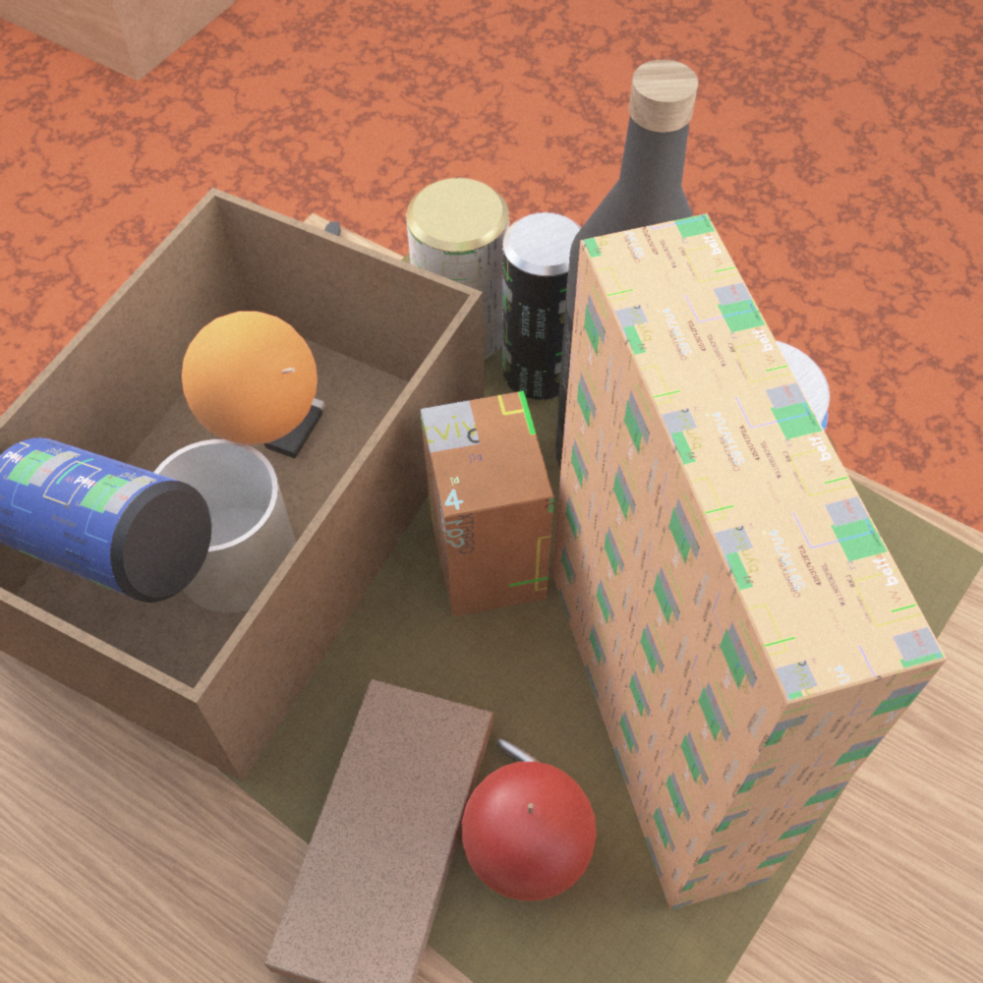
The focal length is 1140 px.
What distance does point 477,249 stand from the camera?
2.362 feet

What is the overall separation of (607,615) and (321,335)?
0.334m

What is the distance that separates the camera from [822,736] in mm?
410

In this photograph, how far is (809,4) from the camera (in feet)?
8.363

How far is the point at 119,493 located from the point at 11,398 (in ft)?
5.037

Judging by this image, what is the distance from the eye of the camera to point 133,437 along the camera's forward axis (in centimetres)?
76.9

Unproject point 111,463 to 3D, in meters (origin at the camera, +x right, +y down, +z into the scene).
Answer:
(-0.205, -0.015, 0.614)

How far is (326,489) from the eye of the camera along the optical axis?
76.0 centimetres

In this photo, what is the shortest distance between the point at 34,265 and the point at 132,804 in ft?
5.671

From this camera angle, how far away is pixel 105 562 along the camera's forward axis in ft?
1.890

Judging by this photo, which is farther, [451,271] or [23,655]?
[451,271]

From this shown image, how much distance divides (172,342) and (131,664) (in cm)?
27.6

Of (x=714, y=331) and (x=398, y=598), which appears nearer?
(x=714, y=331)

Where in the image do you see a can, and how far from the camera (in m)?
(102, 519), 0.577 m

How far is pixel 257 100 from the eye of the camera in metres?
2.383

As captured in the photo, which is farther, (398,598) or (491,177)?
(491,177)

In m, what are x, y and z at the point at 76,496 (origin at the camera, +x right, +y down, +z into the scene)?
(-0.216, 0.003, 0.592)

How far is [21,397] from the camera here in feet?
2.150
